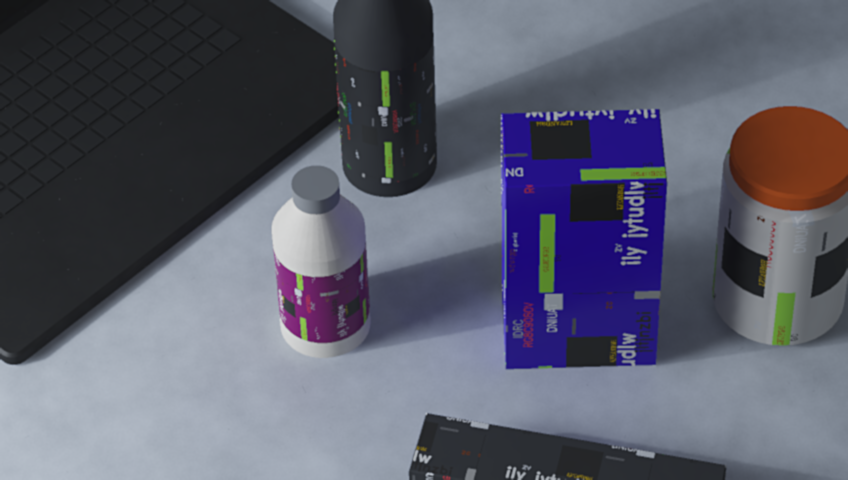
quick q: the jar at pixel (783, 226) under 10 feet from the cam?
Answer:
Yes
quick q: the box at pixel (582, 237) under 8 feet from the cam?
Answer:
Yes
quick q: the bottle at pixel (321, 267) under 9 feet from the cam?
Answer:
Yes
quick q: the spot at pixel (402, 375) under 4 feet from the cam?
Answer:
No
